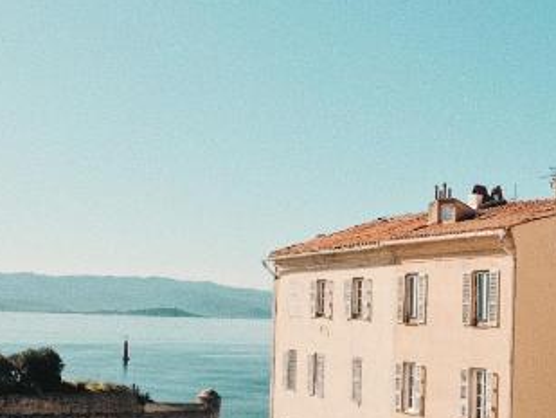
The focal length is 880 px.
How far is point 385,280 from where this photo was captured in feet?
102

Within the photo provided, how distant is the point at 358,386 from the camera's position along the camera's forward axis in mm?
32088

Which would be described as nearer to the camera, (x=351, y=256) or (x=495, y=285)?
(x=495, y=285)

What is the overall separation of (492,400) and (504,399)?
588 millimetres

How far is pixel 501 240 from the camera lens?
24441 millimetres

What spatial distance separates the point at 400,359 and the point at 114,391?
52856mm

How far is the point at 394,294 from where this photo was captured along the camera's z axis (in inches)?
1193

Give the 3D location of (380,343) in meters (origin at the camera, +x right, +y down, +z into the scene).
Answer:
(3.68, 4.80, 30.94)

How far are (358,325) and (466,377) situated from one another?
7.33 metres

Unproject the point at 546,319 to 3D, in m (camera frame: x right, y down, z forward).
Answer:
(7.85, 3.23, 25.06)

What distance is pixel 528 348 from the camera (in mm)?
24410

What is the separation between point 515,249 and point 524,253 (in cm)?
49

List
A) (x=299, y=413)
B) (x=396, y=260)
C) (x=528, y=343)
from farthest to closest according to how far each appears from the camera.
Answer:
(x=299, y=413) > (x=396, y=260) > (x=528, y=343)

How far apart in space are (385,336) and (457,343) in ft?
14.8

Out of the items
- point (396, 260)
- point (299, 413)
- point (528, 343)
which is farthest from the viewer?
point (299, 413)

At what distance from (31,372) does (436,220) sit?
53.7m

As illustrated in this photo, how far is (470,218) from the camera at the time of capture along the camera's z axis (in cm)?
3046

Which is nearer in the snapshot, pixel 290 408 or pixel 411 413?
pixel 411 413

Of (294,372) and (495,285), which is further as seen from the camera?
(294,372)

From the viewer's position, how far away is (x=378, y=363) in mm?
30832

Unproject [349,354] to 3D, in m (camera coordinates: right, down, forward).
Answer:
(2.74, 5.52, 32.92)

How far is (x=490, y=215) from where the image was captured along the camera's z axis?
29.8m

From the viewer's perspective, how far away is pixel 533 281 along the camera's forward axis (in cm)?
2477
